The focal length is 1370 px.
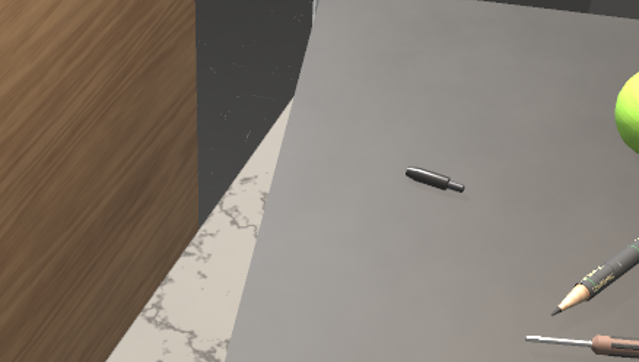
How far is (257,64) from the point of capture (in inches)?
98.01

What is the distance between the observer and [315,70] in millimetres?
972

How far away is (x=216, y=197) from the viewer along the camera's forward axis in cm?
222.1

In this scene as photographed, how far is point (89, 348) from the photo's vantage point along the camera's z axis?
152.5 centimetres

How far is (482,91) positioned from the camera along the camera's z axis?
96.3 cm

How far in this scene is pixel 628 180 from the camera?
90.0cm

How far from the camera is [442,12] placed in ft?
3.387
